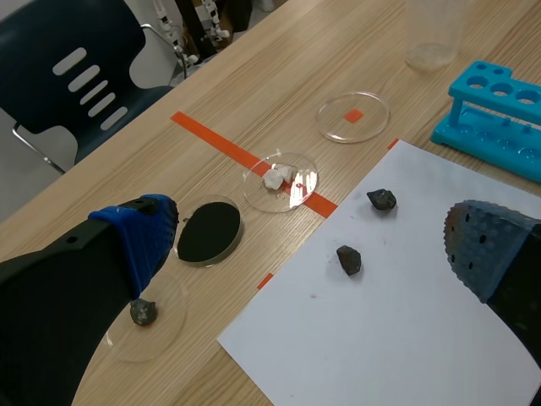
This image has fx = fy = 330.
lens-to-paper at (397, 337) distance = 27.4 cm
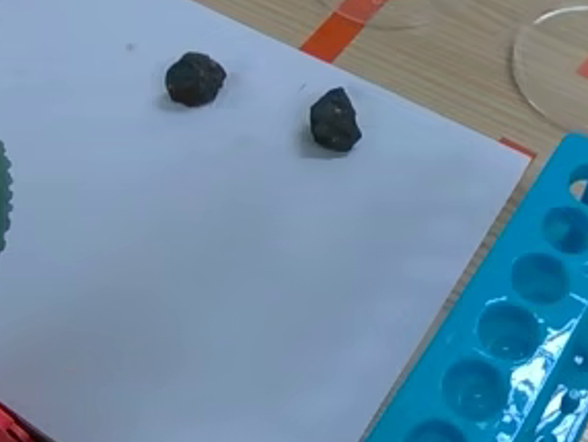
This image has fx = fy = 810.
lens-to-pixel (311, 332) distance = 33.5 cm
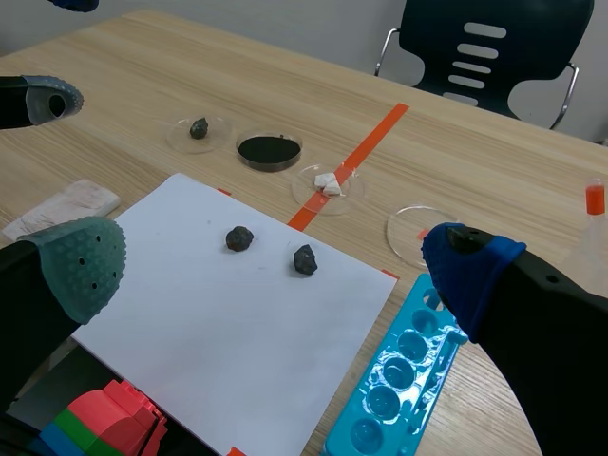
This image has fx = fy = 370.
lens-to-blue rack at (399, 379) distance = 23.9 cm
